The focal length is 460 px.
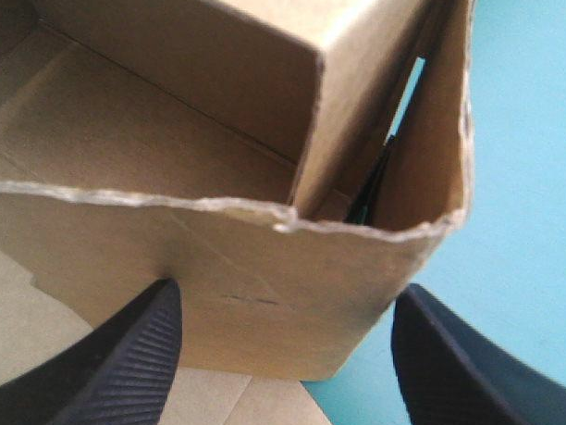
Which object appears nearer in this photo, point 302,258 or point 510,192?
point 302,258

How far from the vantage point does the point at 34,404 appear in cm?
6.7

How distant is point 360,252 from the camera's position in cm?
9.2

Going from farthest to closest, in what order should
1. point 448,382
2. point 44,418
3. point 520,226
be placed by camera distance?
point 520,226, point 448,382, point 44,418

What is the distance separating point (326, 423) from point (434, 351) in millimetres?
156

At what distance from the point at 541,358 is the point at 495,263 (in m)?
0.05

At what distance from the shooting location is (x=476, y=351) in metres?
0.09

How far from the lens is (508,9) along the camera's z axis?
1.103ft

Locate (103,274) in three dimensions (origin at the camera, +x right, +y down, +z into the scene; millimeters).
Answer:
(-54, 19, 139)

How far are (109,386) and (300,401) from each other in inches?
6.84

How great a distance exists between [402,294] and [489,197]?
0.652ft

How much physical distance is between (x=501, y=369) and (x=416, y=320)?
0.03 metres

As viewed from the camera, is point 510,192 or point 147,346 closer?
point 147,346

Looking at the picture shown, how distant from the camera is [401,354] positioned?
4.53 inches

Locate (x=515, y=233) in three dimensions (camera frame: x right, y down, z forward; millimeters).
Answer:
(139, 13, 276)

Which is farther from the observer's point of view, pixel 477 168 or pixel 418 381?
pixel 477 168

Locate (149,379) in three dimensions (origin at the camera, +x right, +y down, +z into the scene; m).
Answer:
(-0.028, 0.035, 0.099)

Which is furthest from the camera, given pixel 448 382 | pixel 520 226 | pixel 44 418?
pixel 520 226

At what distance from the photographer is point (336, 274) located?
0.344ft

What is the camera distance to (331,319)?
0.14 m

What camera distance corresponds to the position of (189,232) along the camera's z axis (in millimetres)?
98

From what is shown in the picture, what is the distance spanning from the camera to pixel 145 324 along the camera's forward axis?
0.10 meters

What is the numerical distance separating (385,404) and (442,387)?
0.16 meters
